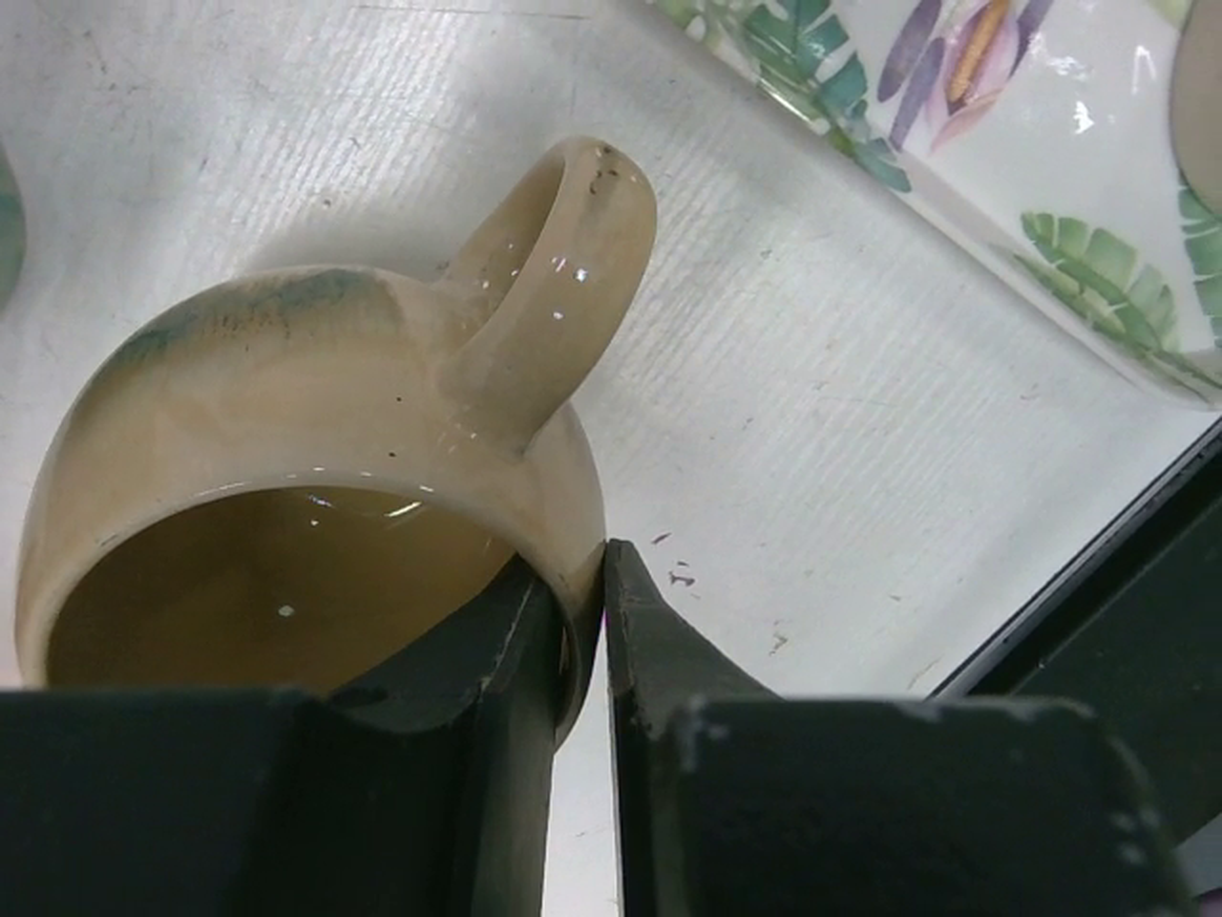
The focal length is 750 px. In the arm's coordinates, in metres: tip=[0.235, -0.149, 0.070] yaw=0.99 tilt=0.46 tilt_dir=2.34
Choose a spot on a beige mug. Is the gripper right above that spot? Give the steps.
Beige mug: pixel (302, 467)
Spot straight below the gripper: (581, 553)
Error right in the picture ≈ -0.039 m
Error up in the picture ≈ 0.037 m
Picture right, in the arm's axes = (cos(yaw), sin(yaw)) = (cos(0.99), sin(0.99)) = (0.549, 0.836)
Picture up, in the arm's axes = (-sin(yaw), cos(yaw)) = (-0.836, 0.549)
Move = error right × picture right + error up × picture up = -0.039 × (0.549, 0.836) + 0.037 × (-0.836, 0.549) = (-0.052, -0.012) m
Target = tip + move = (0.235, -0.149) + (-0.052, -0.012) = (0.183, -0.161) m
Length of the move = √((-0.052)² + (-0.012)²) = 0.053 m
Lined up (within 0.02 m)? 0.053 ≥ 0.02, so no
